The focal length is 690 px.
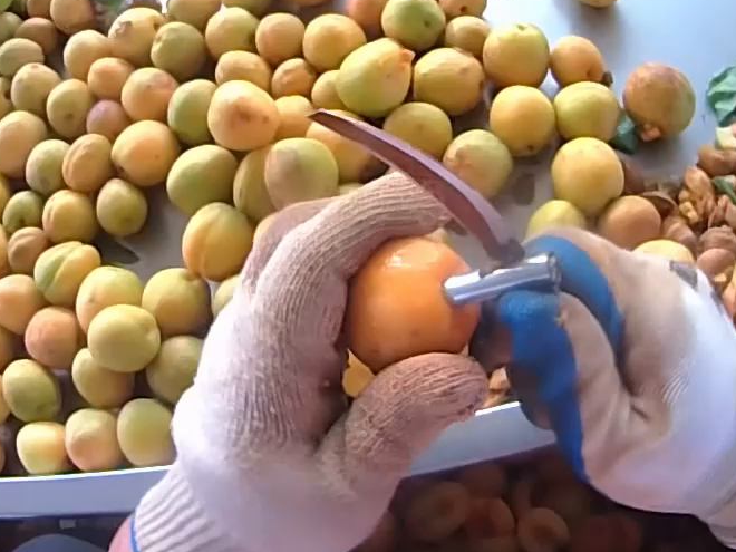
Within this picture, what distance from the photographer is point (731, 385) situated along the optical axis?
0.630ft

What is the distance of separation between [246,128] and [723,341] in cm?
31.4

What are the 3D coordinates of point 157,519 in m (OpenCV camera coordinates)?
(-0.075, 0.091, 0.231)

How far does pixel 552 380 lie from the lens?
18.8 cm

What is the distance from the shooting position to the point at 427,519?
552 mm

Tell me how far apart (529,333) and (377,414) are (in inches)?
1.95

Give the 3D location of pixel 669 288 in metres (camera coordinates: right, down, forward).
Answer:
(0.090, 0.006, 0.190)

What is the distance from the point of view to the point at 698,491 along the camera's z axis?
0.196 m

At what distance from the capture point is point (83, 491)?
37.6 centimetres

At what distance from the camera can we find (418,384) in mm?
188

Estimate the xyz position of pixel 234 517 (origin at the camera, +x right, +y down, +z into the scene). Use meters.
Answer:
(-0.041, 0.077, 0.205)

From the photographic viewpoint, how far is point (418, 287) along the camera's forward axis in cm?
19.7

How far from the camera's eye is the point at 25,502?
0.382 meters

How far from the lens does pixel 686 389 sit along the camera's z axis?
18.3 cm
